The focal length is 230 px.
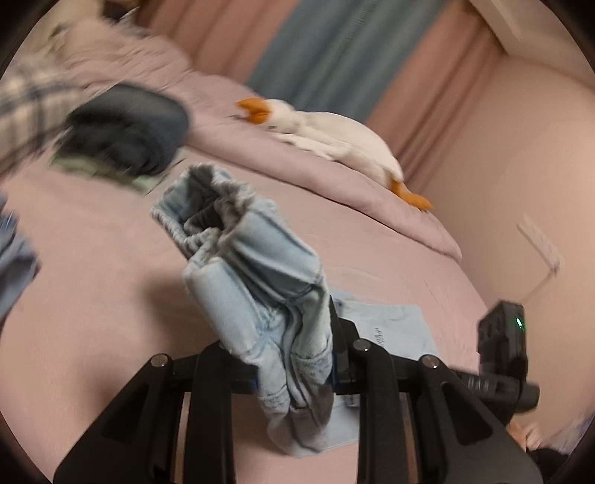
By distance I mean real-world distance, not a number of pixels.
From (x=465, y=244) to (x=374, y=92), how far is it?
112.4cm

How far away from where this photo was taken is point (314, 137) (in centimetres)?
71.1

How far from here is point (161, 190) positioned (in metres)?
0.312

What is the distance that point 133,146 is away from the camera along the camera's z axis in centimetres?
23.6

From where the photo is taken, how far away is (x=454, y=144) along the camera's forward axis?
4.426ft

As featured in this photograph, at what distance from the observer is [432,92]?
43.81 inches

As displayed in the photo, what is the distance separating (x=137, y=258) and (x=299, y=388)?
0.737 ft

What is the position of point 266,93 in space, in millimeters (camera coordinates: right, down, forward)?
(-167, -817, 1046)

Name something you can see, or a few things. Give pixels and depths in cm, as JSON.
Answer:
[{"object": "white goose plush", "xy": [335, 137], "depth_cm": 71.3}, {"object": "pants", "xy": [253, 267], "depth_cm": 7.5}, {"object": "lilac quilt", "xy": [231, 133], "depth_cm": 46.8}, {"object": "dark blue folded garment", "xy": [126, 126], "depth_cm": 22.2}]

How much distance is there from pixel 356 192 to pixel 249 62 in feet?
3.196

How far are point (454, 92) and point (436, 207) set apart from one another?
0.926m

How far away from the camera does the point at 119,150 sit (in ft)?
0.723

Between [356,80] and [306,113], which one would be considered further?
[356,80]

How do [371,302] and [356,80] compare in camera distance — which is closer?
[371,302]

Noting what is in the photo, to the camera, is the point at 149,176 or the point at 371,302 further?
the point at 371,302

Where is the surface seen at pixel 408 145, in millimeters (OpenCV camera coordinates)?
(796, -695, 1381)

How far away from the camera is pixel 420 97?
114.1cm

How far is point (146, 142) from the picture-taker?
24.8 centimetres
